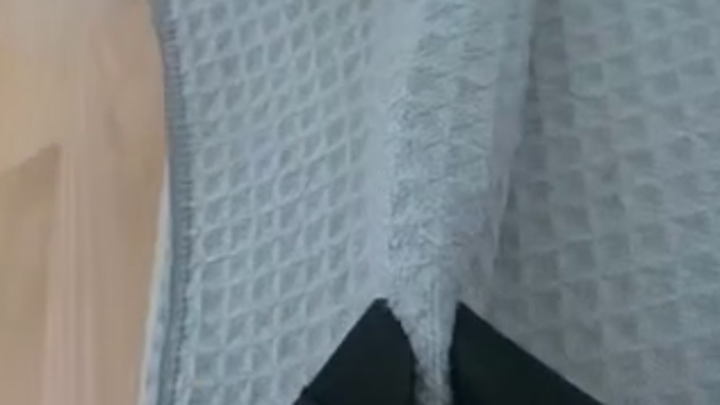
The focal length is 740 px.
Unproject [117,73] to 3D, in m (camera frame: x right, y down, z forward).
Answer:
(-0.082, -0.043, 0.247)

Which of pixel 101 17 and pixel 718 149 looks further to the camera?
pixel 101 17

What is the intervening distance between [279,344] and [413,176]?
0.06m

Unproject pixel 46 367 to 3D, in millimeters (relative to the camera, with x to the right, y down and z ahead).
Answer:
(-90, 47, 208)

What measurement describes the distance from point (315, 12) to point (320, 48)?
0.01 meters

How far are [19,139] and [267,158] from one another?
5.00 inches

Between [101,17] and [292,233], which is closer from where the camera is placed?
[292,233]

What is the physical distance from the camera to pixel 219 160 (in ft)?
0.63

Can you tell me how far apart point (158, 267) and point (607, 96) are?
0.388ft

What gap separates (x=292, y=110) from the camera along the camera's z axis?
0.19 meters

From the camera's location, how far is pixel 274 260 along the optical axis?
0.17 m

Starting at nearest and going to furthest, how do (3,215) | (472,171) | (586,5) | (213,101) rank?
(472,171)
(586,5)
(213,101)
(3,215)

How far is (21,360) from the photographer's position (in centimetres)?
21.5

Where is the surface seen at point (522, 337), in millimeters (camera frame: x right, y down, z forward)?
(30, 25, 137)

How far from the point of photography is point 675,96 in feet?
0.47

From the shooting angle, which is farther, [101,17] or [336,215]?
[101,17]

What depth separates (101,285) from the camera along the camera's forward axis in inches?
8.27

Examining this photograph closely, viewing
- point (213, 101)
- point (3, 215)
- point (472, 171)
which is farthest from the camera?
point (3, 215)

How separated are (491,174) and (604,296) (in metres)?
0.03

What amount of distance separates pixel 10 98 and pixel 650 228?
0.780ft

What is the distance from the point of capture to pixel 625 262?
13.4 centimetres

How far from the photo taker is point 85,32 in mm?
269

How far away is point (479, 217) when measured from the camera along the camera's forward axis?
0.409 feet
